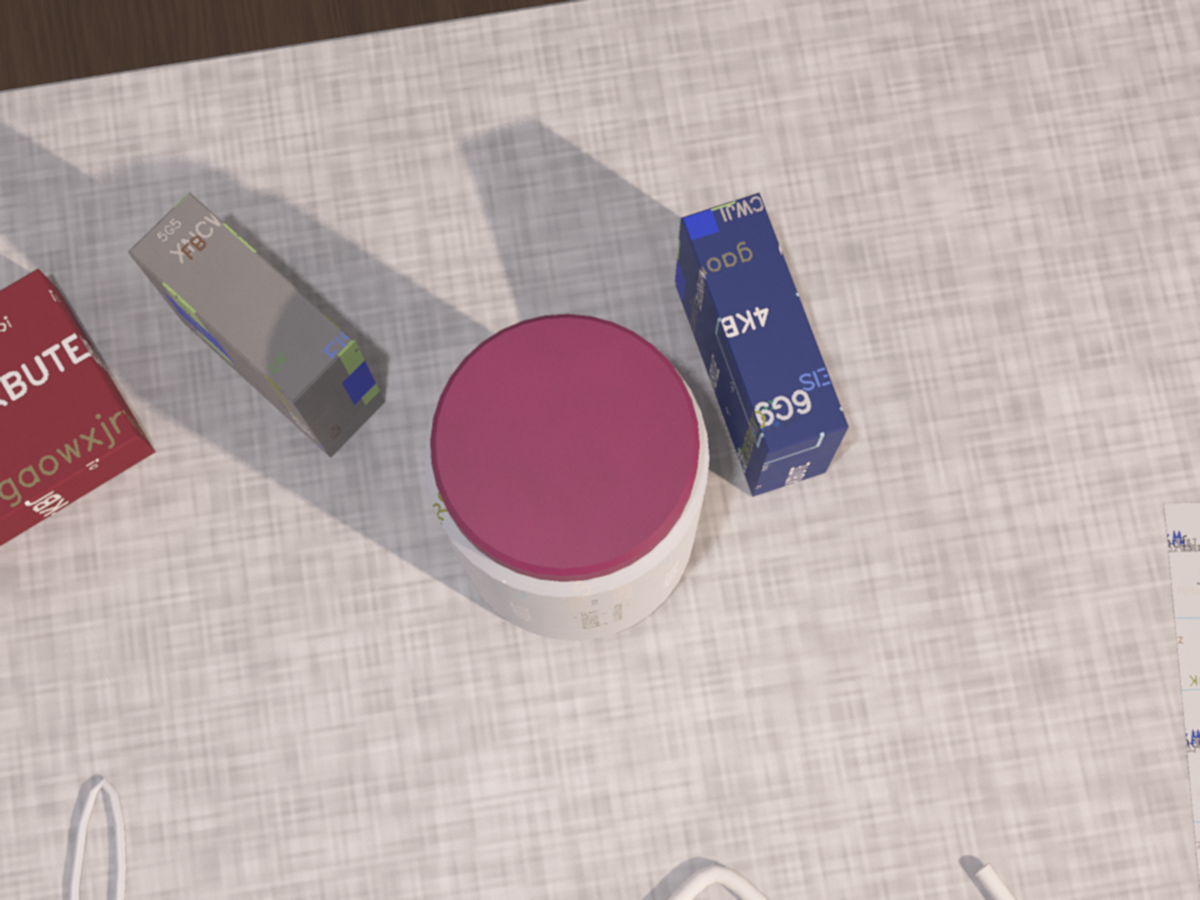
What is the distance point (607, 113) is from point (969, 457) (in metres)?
0.195

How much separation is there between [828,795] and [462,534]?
183 millimetres

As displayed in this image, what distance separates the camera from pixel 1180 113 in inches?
27.57

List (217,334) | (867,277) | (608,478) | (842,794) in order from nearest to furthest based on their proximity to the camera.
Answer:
(608,478), (217,334), (842,794), (867,277)

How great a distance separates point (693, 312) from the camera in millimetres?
660

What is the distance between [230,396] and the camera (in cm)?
67.7

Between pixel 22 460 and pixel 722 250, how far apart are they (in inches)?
10.38

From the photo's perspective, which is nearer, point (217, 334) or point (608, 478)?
point (608, 478)

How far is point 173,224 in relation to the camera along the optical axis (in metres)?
0.608

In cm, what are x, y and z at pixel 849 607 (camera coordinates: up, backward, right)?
(-5.8, -65.6, 9.2)

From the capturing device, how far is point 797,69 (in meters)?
0.706

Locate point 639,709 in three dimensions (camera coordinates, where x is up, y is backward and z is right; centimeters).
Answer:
(-9.4, -64.8, 1.4)

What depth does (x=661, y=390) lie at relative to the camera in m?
0.543

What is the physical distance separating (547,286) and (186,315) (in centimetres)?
13.7

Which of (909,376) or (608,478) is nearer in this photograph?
(608,478)

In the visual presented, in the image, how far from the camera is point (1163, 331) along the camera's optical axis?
2.229ft

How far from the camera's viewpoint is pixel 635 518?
53.4cm
